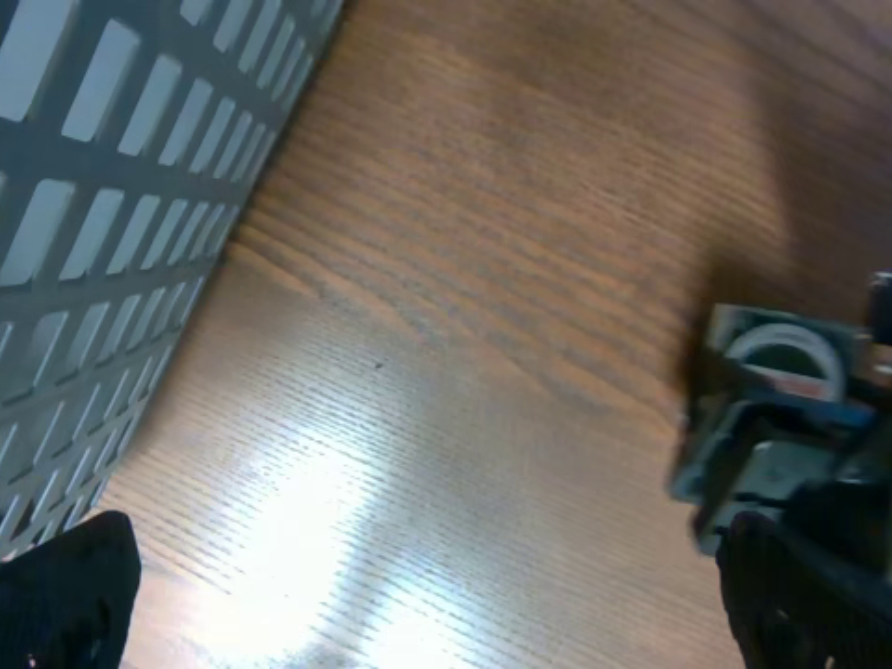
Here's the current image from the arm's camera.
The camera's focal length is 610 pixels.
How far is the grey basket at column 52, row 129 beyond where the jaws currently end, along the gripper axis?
5.8 cm

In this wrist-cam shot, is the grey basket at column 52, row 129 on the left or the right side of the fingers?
left

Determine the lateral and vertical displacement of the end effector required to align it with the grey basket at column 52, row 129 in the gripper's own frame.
left 7.5 cm, then up 5.7 cm

